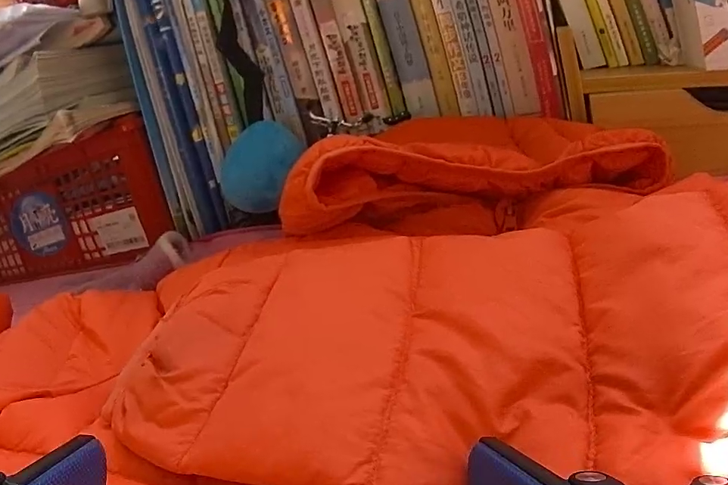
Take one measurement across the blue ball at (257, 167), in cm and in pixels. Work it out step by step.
Physical size ≈ 7.8 cm
Opposite edges: (238, 208), (278, 123)
Apparent size = √((278 - 238)² + (208 - 123)²) = 94 px
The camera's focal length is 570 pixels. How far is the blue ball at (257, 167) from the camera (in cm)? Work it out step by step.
Depth = focal length · physical size / apparent size = 570 · 7.8 / 94 = 47.3 cm
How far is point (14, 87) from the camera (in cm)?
46.0
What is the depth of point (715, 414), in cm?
11.4
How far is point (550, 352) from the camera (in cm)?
16.4
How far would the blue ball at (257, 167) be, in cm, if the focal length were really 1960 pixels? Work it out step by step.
Depth = focal length · physical size / apparent size = 1960 · 7.8 / 94 = 162.6 cm
